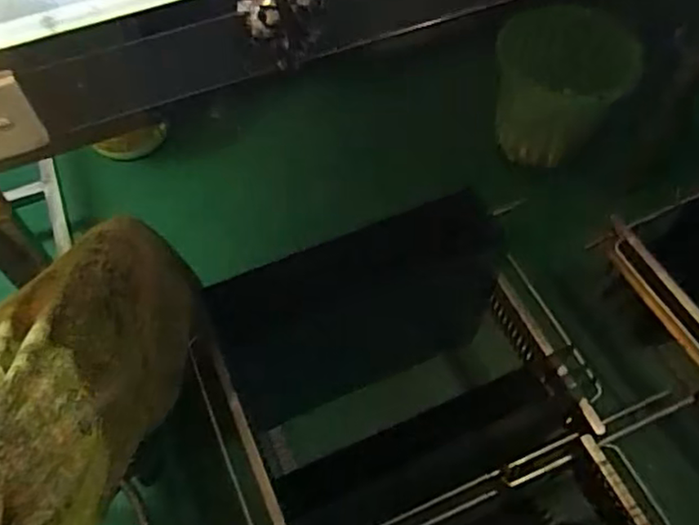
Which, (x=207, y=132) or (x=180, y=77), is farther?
(x=207, y=132)

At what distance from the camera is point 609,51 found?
1.215m

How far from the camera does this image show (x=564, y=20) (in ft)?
3.947

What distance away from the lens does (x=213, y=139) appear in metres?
1.373

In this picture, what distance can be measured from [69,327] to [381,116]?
0.914 meters

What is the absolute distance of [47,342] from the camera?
1.736 ft

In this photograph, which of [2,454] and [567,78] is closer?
[2,454]

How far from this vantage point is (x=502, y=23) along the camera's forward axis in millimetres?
1197

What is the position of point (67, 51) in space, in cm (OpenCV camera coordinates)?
(-25.9, -19.3, 58.3)

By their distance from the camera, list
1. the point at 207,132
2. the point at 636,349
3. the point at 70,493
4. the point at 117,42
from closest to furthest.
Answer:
1. the point at 70,493
2. the point at 117,42
3. the point at 636,349
4. the point at 207,132

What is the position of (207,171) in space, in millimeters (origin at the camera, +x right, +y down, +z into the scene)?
(-307, -197, 1387)

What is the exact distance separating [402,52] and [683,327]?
0.697 metres

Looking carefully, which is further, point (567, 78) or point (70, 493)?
point (567, 78)

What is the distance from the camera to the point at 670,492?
1049mm

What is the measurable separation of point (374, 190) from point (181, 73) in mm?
764

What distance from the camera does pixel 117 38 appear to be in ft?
1.937

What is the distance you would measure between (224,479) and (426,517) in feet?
1.178

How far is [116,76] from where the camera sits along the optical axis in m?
0.621

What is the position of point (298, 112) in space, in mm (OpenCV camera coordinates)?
(-108, -315, 1352)

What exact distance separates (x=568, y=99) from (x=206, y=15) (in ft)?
2.758

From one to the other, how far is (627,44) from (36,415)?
1160 millimetres

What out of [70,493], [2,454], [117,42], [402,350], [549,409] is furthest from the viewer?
[402,350]

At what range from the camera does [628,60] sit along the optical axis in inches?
47.59
